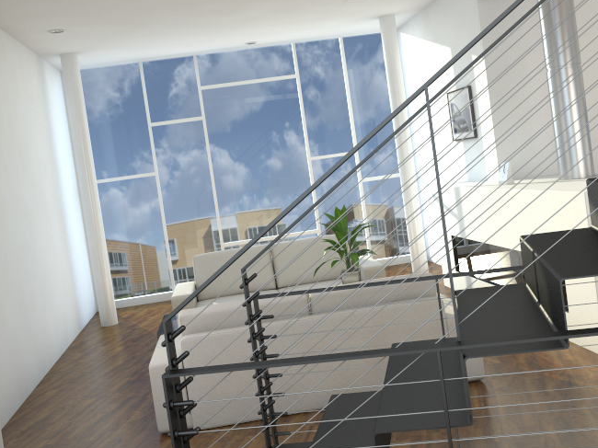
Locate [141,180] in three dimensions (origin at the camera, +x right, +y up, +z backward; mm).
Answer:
(-1587, 436, -8203)

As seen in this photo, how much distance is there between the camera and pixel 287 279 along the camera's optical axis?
21.4 ft

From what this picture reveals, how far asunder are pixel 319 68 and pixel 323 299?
189 inches

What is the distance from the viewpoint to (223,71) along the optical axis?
324 inches

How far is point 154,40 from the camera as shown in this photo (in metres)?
6.96

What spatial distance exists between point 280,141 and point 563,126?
370cm

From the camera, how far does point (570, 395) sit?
364 cm

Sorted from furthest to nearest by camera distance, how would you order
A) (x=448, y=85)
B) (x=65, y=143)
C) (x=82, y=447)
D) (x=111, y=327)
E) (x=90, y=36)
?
(x=65, y=143) → (x=111, y=327) → (x=90, y=36) → (x=82, y=447) → (x=448, y=85)

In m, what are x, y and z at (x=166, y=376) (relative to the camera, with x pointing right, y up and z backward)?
(-0.33, -0.38, -2.05)

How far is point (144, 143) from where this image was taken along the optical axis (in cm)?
818

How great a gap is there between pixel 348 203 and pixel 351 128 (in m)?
0.78

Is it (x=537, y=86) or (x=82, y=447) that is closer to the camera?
(x=82, y=447)

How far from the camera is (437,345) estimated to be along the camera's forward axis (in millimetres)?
1961

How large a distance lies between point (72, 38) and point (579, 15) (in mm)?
3850

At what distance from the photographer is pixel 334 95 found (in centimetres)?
838

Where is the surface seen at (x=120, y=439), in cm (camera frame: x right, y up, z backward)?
(-85, -103, -393)

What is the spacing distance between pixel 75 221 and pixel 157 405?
4162mm

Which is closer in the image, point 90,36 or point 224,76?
point 90,36

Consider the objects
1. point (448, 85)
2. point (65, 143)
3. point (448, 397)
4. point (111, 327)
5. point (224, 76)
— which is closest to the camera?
point (448, 397)

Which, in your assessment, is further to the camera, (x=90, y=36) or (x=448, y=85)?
(x=90, y=36)

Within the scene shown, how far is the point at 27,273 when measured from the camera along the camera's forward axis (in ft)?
17.9

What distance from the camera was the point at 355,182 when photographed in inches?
333

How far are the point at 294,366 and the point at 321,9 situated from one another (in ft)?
12.0
